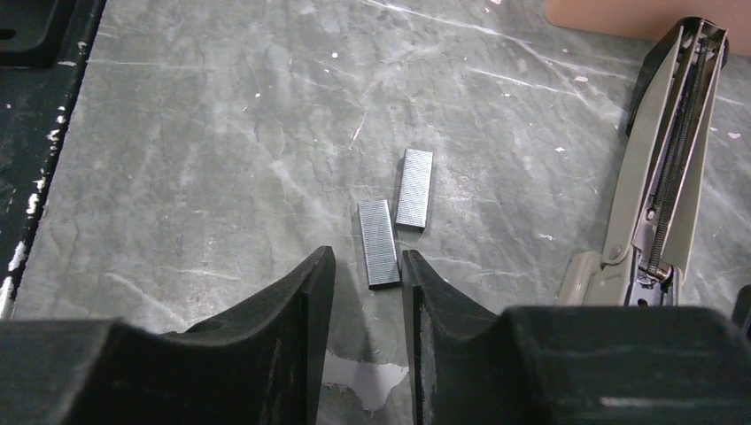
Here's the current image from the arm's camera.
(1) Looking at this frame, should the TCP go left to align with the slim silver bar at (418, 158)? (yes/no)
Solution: no
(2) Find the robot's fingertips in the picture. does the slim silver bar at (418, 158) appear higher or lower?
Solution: Higher.
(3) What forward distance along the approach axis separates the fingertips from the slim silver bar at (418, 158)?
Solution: Approx. 4.3 centimetres.
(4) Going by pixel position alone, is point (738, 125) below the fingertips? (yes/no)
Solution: No.
